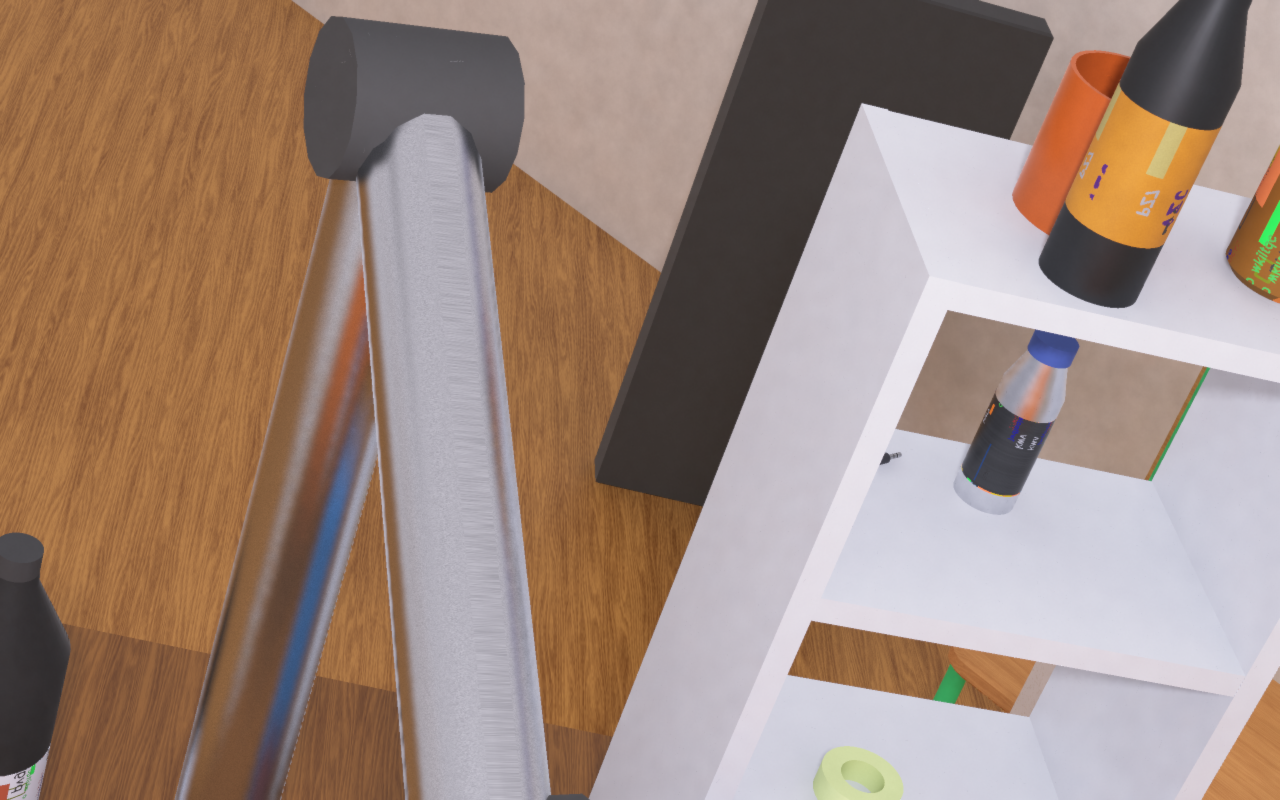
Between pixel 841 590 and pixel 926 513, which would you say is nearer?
pixel 841 590

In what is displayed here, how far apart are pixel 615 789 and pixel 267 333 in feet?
7.878

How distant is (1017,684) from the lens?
2.911 metres

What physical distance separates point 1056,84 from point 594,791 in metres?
2.429

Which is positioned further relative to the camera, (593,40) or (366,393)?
(593,40)

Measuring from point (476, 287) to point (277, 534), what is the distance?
25.5 centimetres

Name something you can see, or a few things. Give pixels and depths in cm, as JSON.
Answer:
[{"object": "bottle", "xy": [1016, 425], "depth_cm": 144.8}]

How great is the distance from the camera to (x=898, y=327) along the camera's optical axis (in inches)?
49.46

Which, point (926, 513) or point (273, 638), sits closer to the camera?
point (273, 638)

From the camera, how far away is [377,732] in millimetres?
1837

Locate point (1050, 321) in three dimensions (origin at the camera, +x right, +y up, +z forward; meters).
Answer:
(0.228, 0.044, 1.250)

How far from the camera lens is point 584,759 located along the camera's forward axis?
188.5 centimetres

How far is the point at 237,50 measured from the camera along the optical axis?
4788 millimetres

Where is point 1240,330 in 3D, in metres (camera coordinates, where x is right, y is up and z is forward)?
(0.343, 0.040, 1.289)

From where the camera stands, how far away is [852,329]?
133.1 cm

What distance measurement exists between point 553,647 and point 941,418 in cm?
105.9

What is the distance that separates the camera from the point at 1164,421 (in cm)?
386.1

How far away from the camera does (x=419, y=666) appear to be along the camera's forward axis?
1001mm
